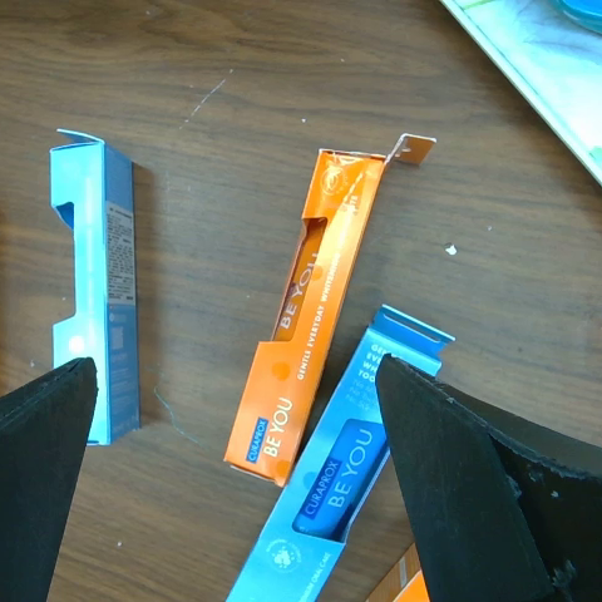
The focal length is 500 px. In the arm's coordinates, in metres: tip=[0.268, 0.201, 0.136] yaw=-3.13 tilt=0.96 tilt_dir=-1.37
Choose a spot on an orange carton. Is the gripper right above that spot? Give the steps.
Orange carton: pixel (289, 363)
Going straight down, the gripper lands at: (283, 358)
Offset right in the picture ≈ 0.003 m
Offset up in the picture ≈ -0.003 m
Picture right, in the arm's axes = (cos(yaw), sin(yaw)) = (cos(-3.13), sin(-3.13)) = (-1.000, -0.012)
Picture up, in the arm's axes = (-sin(yaw), cos(yaw)) = (0.012, -1.000)
Move = offset right · picture right + offset up · picture up = 0.003 · (-1.000, -0.012) + (-0.003) · (0.012, -1.000) = (-0.003, 0.003) m
New position = tip + move = (0.268, 0.201) + (-0.003, 0.003) = (0.265, 0.204) m
Length of the move = √((-0.003)² + 0.003²) = 0.004 m
Lined up (within 0.02 m)? 0.004 < 0.02, so yes
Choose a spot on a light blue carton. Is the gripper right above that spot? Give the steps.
Light blue carton: pixel (297, 551)
Going straight down, the gripper lands at: (283, 358)
Offset right in the picture ≈ 0.006 m
Offset up in the picture ≈ -0.092 m
Picture right, in the arm's axes = (cos(yaw), sin(yaw)) = (cos(-3.13), sin(-3.13)) = (-1.000, -0.012)
Picture up, in the arm's axes = (-sin(yaw), cos(yaw)) = (0.012, -1.000)
Move = offset right · picture right + offset up · picture up = 0.006 · (-1.000, -0.012) + (-0.092) · (0.012, -1.000) = (-0.007, 0.092) m
New position = tip + move = (0.268, 0.201) + (-0.007, 0.092) = (0.261, 0.293) m
Length of the move = √((-0.007)² + 0.092²) = 0.092 m
Lined up (within 0.02 m)? 0.092 ≥ 0.02, so no
